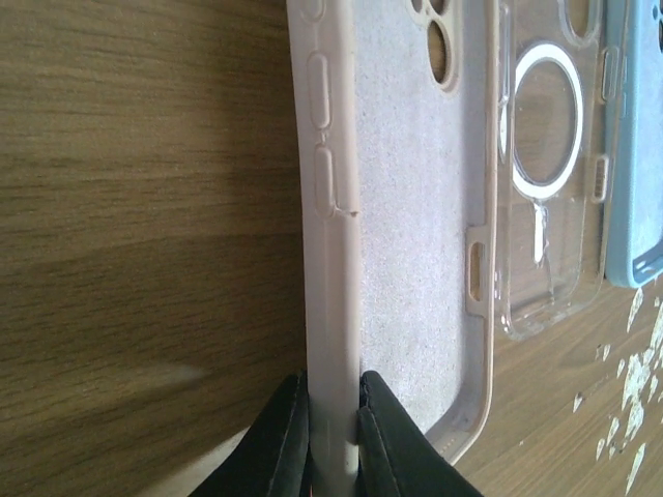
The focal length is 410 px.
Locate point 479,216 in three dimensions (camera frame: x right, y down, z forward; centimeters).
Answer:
(4.7, -1.1, 12.8)

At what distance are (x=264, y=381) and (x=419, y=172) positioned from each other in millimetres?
66

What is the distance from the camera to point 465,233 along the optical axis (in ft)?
0.41

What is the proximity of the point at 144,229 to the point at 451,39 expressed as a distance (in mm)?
93

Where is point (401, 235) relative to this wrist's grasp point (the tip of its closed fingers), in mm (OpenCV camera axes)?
(18, -39, 11)

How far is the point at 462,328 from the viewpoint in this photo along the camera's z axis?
132mm

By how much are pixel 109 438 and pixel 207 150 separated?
60 millimetres

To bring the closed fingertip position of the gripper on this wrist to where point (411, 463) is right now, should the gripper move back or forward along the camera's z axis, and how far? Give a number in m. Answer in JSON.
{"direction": "back", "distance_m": 0.039}

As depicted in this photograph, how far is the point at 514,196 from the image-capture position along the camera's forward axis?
14.5 centimetres

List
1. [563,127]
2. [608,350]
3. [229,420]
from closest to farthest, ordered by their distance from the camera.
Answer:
[229,420] < [563,127] < [608,350]

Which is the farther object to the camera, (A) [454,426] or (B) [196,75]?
(A) [454,426]

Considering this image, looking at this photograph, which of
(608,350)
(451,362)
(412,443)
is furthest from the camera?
(608,350)

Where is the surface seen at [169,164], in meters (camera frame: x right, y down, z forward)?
(-0.031, -0.017, 0.079)

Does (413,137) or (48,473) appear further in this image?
(413,137)

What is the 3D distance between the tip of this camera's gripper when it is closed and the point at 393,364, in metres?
0.02

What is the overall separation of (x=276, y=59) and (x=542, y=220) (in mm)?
121

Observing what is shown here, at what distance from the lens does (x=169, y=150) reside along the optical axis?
0.08 m

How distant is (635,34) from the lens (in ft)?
0.57

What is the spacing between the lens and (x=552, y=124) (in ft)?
0.51

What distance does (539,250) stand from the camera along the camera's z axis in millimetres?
160

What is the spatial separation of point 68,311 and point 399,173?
3.06 inches

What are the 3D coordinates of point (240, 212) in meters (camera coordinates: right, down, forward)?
(-0.019, -0.009, 0.088)

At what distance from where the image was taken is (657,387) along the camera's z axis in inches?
10.84

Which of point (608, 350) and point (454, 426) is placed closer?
point (454, 426)

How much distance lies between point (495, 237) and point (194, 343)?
9.7cm

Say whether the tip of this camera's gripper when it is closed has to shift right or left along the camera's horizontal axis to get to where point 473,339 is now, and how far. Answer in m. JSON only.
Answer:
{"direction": "right", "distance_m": 0.047}

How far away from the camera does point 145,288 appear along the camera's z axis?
7.9cm
